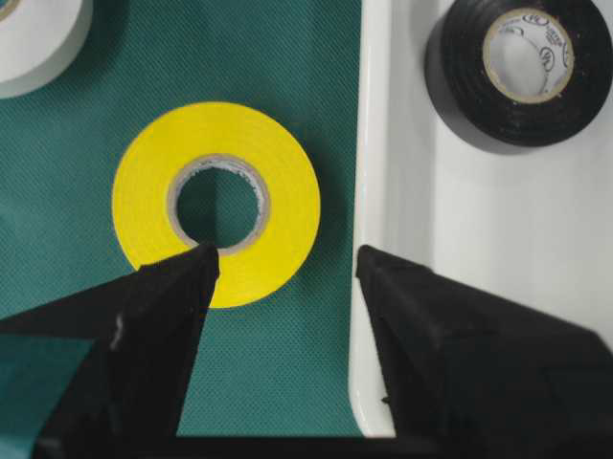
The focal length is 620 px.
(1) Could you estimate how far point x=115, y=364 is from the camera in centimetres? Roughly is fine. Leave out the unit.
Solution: 9
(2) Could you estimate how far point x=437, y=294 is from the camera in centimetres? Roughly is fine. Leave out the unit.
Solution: 11
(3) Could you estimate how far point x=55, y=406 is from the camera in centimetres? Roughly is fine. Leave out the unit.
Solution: 8
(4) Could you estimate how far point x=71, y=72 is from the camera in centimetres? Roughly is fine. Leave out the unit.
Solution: 23
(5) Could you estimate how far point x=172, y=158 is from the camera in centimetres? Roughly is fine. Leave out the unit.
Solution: 22
